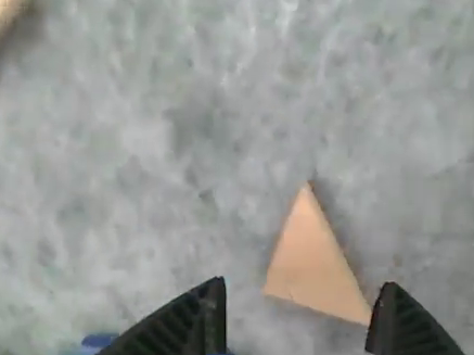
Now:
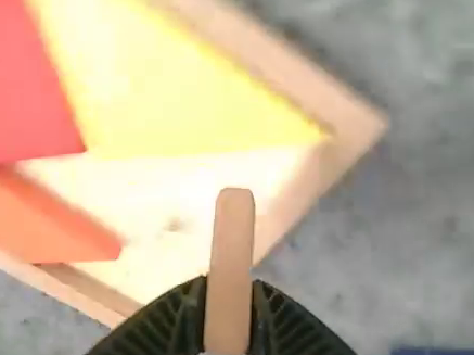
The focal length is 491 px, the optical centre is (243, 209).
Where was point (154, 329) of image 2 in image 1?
on the gripper
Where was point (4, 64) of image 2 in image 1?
out of view
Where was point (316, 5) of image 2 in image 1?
out of view
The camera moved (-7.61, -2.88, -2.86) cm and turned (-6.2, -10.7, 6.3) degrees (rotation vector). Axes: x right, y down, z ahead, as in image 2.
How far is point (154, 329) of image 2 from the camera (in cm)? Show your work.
Match in image 1: it moves with the camera, so can't triangulate
Depth ≈ 10.5 cm
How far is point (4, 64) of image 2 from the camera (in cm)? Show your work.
Match in image 1: out of view, so can't triangulate
Depth ≈ 13.4 cm
